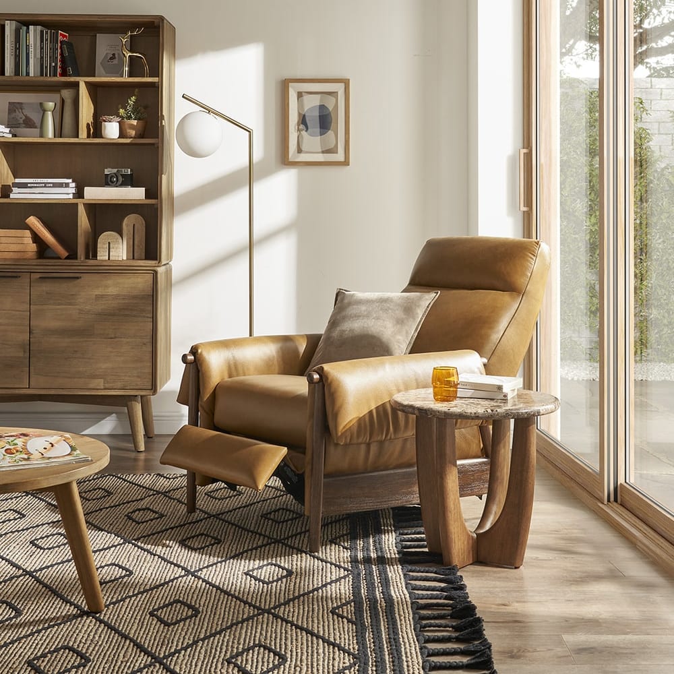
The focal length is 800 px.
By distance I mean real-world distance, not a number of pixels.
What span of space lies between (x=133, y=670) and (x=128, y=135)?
2.84m

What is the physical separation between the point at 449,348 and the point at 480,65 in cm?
183

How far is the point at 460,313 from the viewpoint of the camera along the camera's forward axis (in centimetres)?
284

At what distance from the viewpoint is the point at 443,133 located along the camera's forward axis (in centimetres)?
418

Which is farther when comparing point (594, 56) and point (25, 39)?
point (25, 39)

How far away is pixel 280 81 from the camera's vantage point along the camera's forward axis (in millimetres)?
4133

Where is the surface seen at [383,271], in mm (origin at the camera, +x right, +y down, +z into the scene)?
(247, -343, 4230)

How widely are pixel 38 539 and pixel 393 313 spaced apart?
4.56 feet

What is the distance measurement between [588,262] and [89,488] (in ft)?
6.93

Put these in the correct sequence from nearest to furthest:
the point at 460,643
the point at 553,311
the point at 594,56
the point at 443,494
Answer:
the point at 460,643
the point at 443,494
the point at 594,56
the point at 553,311

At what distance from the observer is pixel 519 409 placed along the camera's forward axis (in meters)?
2.08

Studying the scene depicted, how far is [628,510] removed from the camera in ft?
8.85

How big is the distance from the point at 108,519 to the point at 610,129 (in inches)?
85.7

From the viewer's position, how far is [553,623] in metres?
1.89

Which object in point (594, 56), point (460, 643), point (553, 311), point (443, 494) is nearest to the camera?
point (460, 643)

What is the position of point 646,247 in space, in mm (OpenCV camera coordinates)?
(975, -282, 2531)

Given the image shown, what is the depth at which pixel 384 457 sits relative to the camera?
8.07 feet

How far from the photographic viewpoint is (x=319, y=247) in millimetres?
4211

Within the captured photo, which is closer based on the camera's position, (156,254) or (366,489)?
(366,489)

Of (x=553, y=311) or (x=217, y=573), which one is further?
(x=553, y=311)

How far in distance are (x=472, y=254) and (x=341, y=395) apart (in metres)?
0.98

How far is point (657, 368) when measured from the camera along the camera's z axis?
8.08 feet

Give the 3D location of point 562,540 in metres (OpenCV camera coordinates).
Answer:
(0.71, 0.64, 2.52)
